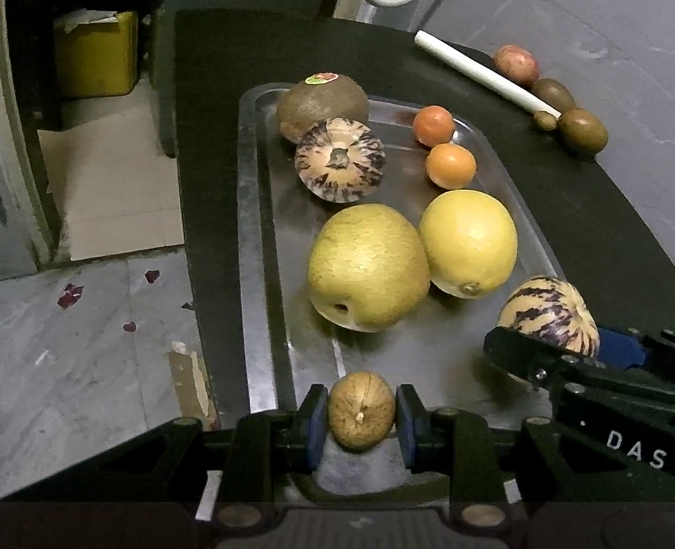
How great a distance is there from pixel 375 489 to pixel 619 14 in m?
0.58

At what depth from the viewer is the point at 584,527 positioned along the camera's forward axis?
0.151ft

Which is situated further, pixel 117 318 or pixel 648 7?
pixel 117 318

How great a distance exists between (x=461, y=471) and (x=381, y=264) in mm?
98

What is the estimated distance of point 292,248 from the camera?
0.735 ft

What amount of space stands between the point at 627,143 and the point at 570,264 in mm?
254

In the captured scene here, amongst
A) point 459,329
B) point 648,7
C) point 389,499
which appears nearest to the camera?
point 389,499

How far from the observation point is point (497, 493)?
66 millimetres

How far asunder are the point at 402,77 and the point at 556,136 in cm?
20.7

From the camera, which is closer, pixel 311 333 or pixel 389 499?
pixel 389 499

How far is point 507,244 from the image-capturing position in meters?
0.20

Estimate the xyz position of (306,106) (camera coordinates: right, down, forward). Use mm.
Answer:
(-21, -106, 247)

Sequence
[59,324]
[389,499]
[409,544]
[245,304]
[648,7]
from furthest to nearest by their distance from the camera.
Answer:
[59,324] > [648,7] > [245,304] > [389,499] > [409,544]

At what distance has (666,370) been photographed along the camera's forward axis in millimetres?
155

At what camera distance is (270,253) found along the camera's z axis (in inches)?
8.51

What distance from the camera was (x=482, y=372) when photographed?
0.21 m

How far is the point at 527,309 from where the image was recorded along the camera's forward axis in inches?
6.84

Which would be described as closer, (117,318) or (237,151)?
(237,151)

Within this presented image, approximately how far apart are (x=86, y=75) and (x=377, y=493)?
1.75 metres

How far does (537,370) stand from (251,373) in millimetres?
112

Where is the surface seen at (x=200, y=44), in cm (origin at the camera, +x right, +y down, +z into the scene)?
(-13.8, -22.8, 35.0)

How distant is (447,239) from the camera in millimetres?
201

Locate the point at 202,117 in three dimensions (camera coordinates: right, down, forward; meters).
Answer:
(-0.099, -0.114, 0.277)
